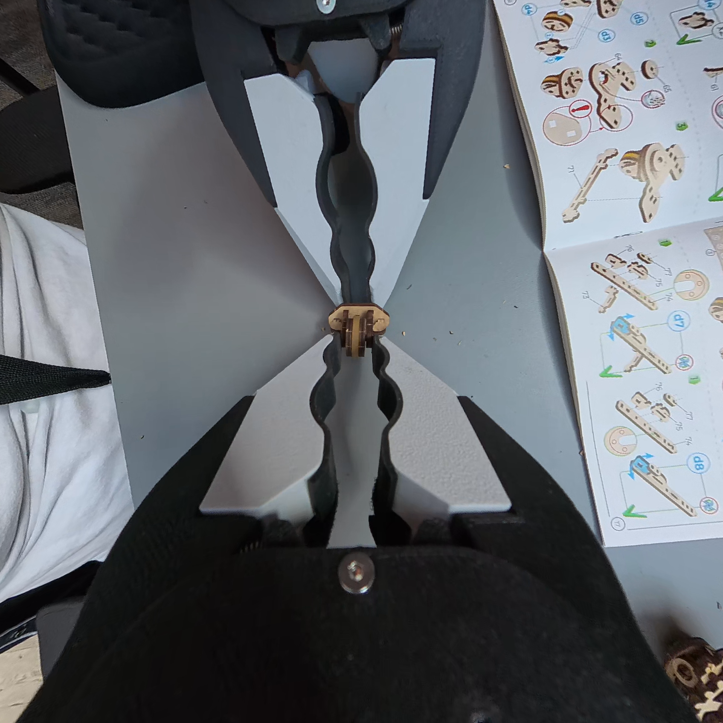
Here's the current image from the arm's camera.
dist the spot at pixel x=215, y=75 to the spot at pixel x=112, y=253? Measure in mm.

144 mm

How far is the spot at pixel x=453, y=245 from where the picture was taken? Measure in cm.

16.9 cm

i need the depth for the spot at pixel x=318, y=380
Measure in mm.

100 mm

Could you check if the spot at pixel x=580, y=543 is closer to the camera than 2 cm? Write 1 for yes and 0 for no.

0

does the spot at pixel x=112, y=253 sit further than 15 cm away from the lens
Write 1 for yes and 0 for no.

1

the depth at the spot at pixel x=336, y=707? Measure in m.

0.038 m

